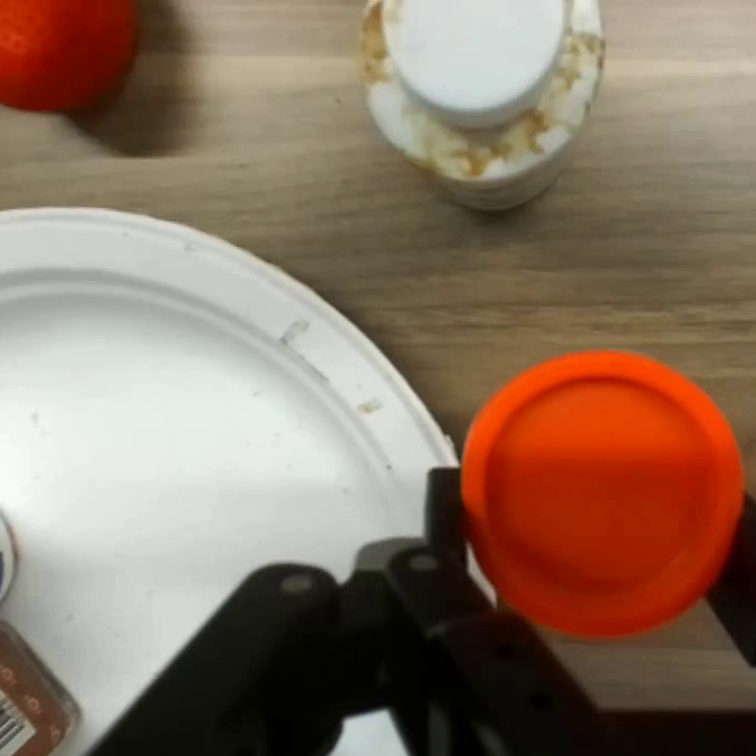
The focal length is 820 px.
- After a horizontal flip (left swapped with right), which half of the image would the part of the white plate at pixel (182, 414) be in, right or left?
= right
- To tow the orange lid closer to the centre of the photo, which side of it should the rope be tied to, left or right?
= left
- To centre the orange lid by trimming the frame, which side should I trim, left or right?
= left
